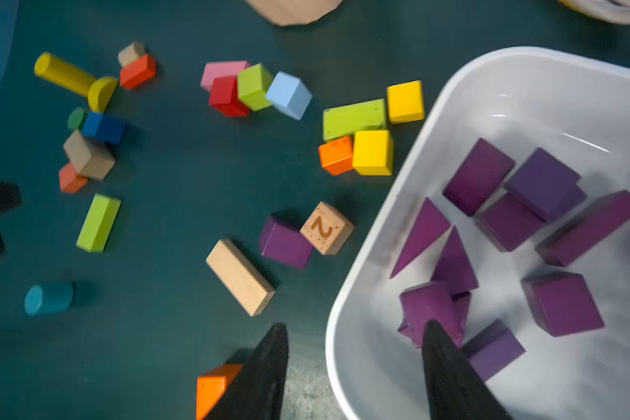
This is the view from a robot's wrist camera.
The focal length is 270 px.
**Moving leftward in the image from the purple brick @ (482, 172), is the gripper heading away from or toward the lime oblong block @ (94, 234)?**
toward

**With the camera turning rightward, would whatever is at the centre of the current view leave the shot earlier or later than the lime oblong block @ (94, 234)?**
later

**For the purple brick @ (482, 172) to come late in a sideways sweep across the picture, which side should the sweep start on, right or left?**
left

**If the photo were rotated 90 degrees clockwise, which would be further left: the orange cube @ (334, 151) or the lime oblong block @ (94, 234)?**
the lime oblong block

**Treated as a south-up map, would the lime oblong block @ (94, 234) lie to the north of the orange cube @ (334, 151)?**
yes

